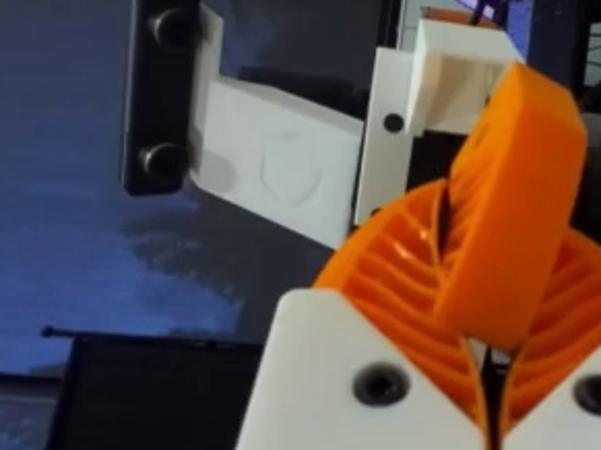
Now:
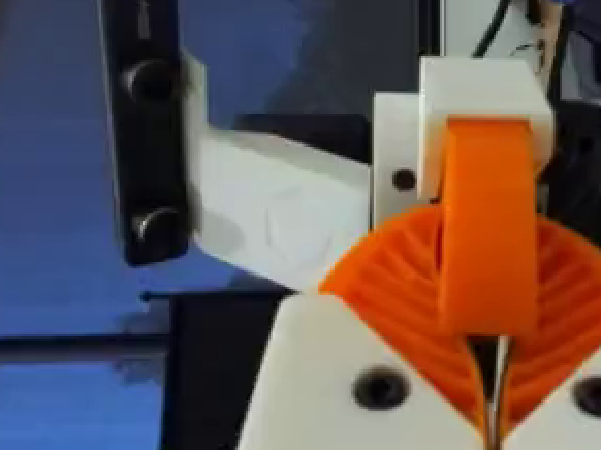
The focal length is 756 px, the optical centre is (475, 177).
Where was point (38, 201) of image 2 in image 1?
out of view
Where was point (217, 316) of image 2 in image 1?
[116, 361]
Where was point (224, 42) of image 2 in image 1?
hidden
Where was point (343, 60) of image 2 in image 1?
hidden
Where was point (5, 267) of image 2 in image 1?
out of view
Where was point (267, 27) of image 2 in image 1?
hidden
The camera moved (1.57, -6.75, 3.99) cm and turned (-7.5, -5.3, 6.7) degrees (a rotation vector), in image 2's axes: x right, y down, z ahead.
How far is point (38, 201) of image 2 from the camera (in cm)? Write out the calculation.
Same point in image 1: out of view, so can't triangulate
Estimated depth: about 228.6 cm
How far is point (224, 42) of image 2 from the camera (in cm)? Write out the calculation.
Same point in image 1: hidden, so can't triangulate
Estimated depth: about 245.4 cm
